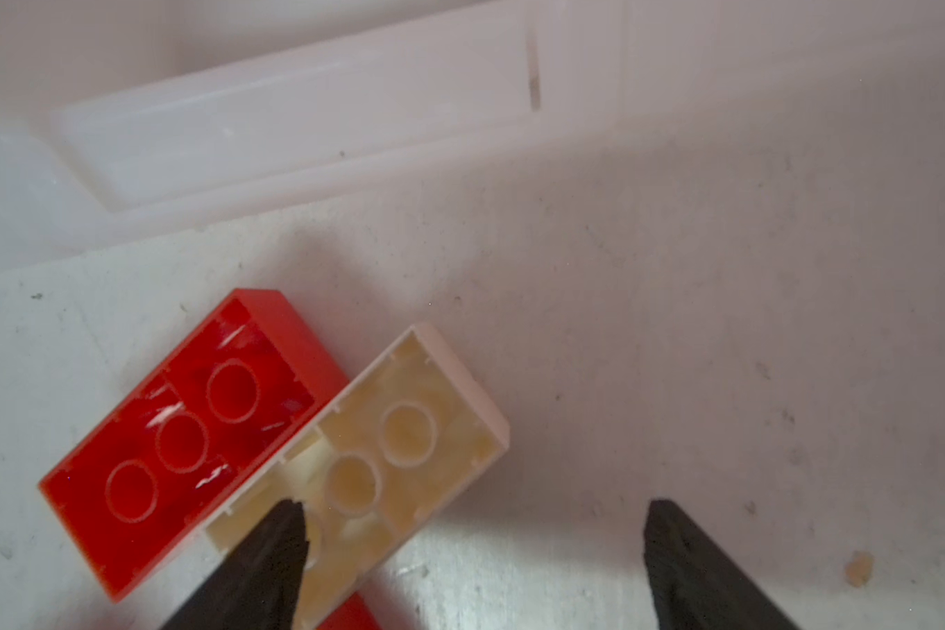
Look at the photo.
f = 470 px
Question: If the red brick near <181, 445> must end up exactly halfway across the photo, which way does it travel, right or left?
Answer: Right.

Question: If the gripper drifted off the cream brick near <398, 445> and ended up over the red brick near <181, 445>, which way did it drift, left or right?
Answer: Left.

